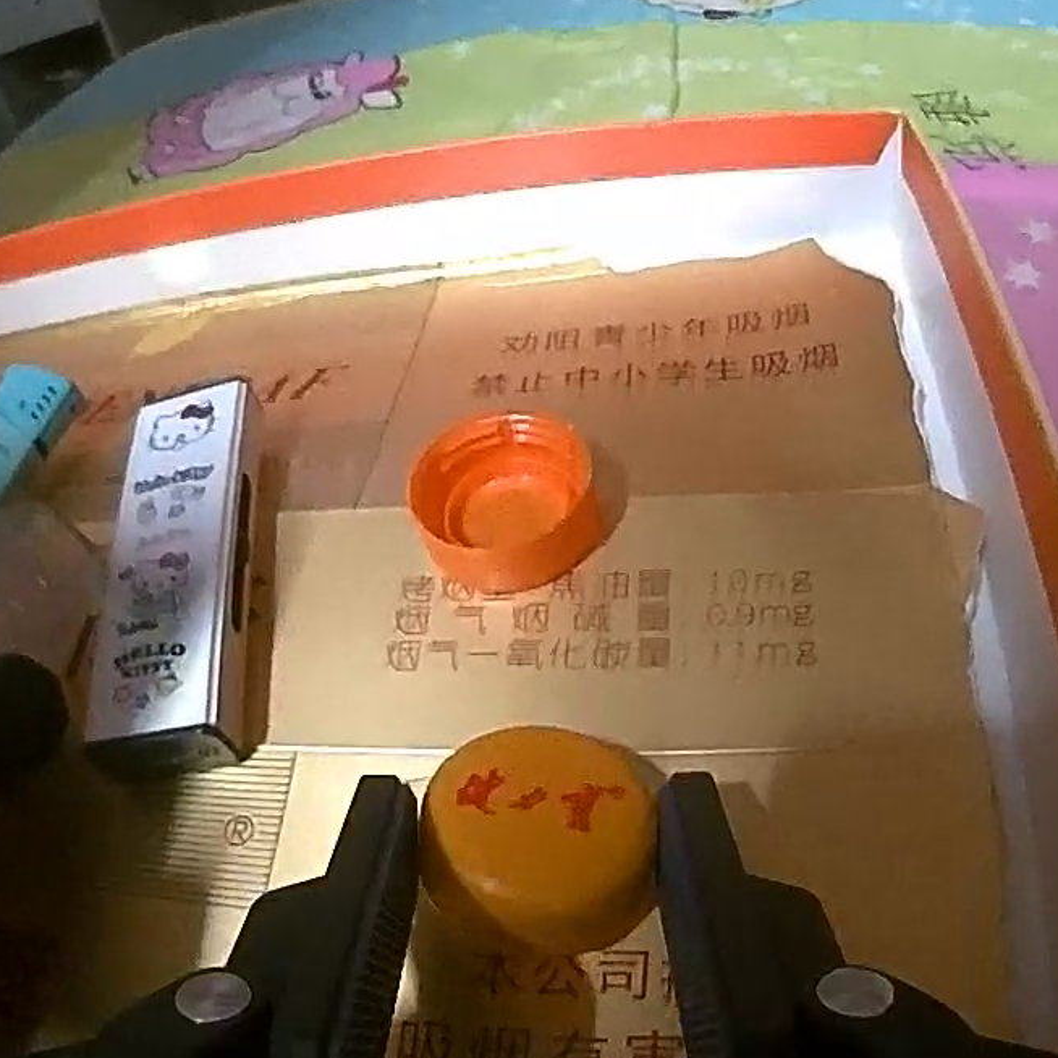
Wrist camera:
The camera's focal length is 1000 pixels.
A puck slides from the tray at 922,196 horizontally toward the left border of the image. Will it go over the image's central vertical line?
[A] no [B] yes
[B]

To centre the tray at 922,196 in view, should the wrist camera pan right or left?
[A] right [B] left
[A]

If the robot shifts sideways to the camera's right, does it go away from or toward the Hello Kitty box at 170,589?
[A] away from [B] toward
[A]

